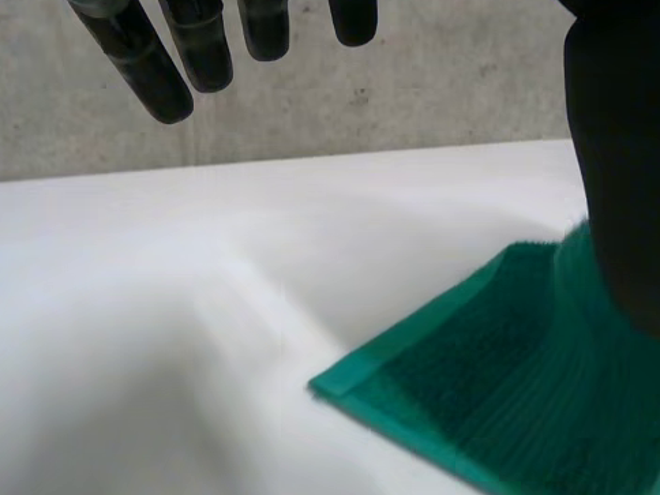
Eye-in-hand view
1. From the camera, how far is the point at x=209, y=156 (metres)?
About 0.603m.
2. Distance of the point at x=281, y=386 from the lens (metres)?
About 0.233m from the camera.
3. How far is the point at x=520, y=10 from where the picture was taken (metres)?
Depth: 0.730m.
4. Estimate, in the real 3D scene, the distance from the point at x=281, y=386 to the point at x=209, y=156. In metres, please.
Close to 0.419m.
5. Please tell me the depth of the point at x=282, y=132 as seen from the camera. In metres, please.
The depth is 0.634m.
